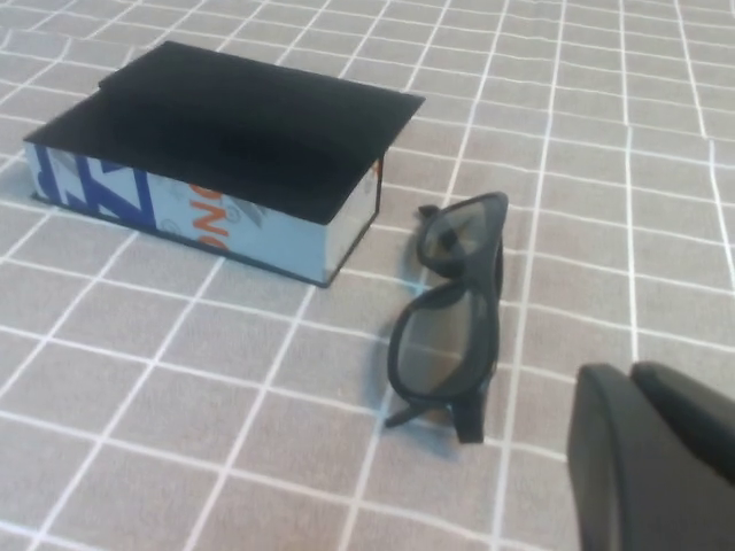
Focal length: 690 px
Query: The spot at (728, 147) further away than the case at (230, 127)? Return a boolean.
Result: true
